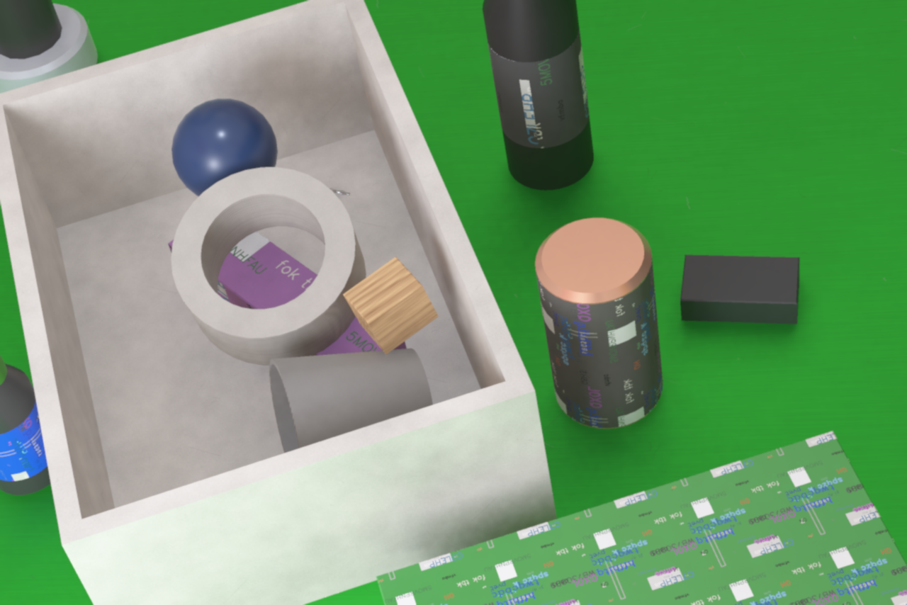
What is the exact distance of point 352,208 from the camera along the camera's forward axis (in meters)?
1.238

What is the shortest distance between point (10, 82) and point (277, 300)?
1.118 ft

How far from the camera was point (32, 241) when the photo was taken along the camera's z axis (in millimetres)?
1110

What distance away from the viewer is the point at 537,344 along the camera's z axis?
3.728 feet

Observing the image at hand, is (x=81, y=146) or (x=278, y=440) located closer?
(x=278, y=440)

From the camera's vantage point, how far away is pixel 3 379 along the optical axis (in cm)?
105.9

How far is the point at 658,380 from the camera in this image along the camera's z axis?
42.37 inches

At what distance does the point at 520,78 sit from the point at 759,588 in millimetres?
385

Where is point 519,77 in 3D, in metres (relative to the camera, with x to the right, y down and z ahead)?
(0.042, -0.144, 1.154)

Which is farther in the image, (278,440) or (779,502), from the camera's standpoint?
(278,440)

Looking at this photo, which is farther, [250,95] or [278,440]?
[250,95]

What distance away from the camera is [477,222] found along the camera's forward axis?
3.990 feet

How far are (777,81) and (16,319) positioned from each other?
1.813 ft

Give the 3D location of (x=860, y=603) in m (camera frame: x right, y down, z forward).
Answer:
(0.208, 0.154, 0.917)

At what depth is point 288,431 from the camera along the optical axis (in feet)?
3.558

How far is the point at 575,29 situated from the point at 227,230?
0.838 feet

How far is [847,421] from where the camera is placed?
3.486 ft
